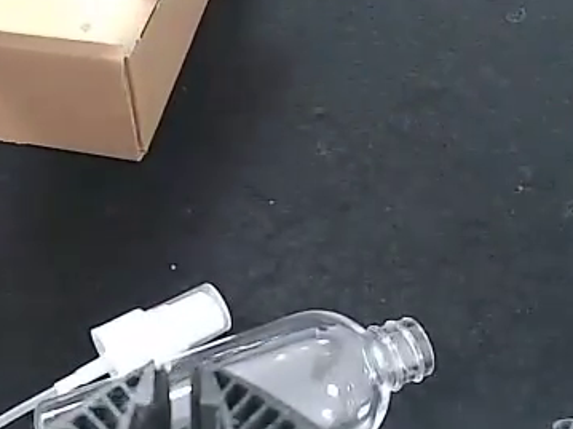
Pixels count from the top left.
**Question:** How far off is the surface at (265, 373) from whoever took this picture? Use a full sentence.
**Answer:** Looking through the camera, the surface at (265, 373) is about 19.4 centimeters away.

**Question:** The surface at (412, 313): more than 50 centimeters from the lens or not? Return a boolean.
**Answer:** false

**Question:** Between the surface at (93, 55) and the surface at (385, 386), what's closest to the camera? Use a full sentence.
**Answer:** Of the surface at (93, 55) and the surface at (385, 386), nearest the camera position is the surface at (385, 386).

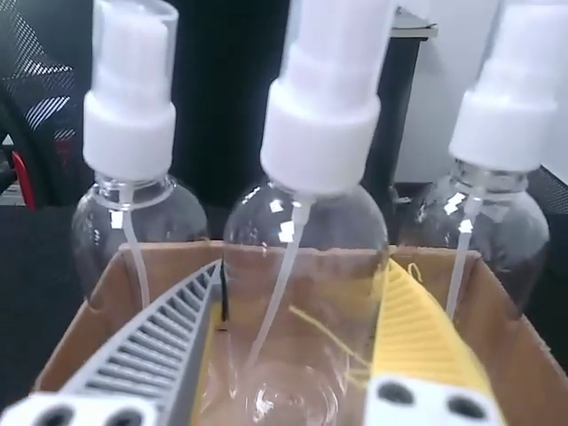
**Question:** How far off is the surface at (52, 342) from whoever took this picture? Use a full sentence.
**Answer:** Looking through the camera, the surface at (52, 342) is about 20.2 centimeters away.

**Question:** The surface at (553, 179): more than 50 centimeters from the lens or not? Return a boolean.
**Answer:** true

